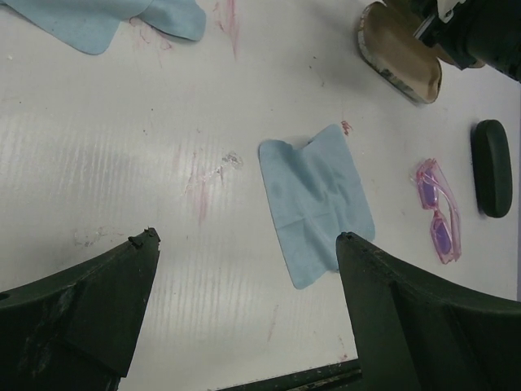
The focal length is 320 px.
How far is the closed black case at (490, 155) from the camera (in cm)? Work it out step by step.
True size ≈ 15.8 cm
Endpoints: (486, 120), (497, 217)
Size in the image = √((497 - 486)² + (217 - 120)²) = 98 px
Depth = focal length × true size / size in the image = 320 × 15.8 / 98 = 51.6 cm
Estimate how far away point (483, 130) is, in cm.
49.5
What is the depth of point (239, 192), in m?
0.245
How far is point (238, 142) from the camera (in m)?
0.245
